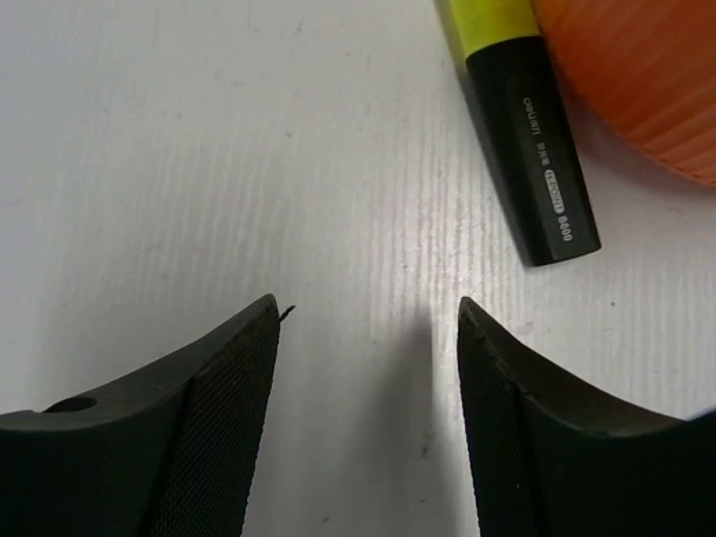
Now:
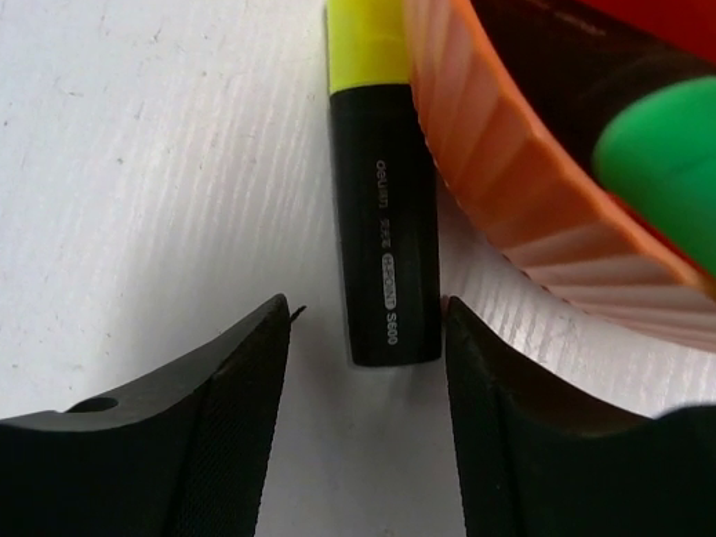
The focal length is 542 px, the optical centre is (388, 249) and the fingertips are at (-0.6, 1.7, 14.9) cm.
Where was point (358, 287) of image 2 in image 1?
[527, 201]
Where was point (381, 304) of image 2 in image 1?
[551, 210]
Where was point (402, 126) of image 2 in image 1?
[529, 70]
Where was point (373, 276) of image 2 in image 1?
[539, 190]
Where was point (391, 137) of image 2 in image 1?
[524, 80]
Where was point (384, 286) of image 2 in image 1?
[551, 195]
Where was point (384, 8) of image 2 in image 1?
out of view
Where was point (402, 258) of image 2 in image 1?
[560, 173]
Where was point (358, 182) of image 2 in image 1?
[509, 118]
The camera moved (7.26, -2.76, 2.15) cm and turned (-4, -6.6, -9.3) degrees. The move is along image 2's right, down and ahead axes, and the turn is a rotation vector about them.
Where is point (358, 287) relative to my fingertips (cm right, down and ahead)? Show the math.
In image 1: (527, 201)
Lens distortion: small
Corrected for the turn = (527, 201) rotated by (4, 6.6, 9.3) degrees = (606, 190)
Parallax in x = 606 - 358 = 248 px
Pixels from centre = 606 - 388 = 218 px
Depth = (focal length × move right - pixels from centre × move ahead) / parallax = (542 × 7.26 - 218 × 2.15) / 248 = (3934.92 - 468.7) / 248 = 3466.22 / 248 = 14.0 cm
Right of the camera = (x - centre x) × depth / focal length = (358 - 388) × 14.0 / 542 = -0.8 cm
Down from the camera = (y - centre y) × depth / focal length = (287 - 249) × 14.0 / 542 = 1.0 cm
From the fingertips = (right, down, depth) - fingertips = (-0.8, 1.0, 14.0) - (-0.6, 1.7, 14.9) = (-0.2, -0.7, -0.9) cm
Between the fingers? maybe
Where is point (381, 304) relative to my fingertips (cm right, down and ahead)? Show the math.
In image 1: (551, 210)
Lens distortion: small
Corrected for the turn = (551, 210) rotated by (4, 6.6, 9.3) degrees = (630, 203)
Parallax in x = 630 - 381 = 249 px
Pixels from centre = 630 - 388 = 242 px
Depth = (focal length × move right - pixels from centre × move ahead) / parallax = (542 × 7.26 - 242 × 2.15) / 249 = (3934.92 - 520.3) / 249 = 3414.62 / 249 = 13.7 cm
Right of the camera = (x - centre x) × depth / focal length = (381 - 388) × 13.7 / 542 = -0.2 cm
Down from the camera = (y - centre y) × depth / focal length = (304 - 249) × 13.7 / 542 = 1.4 cm
From the fingertips = (right, down, depth) - fingertips = (-0.2, 1.4, 13.7) - (-0.6, 1.7, 14.9) = (0.4, -0.3, -1.2) cm
Between the fingers? maybe
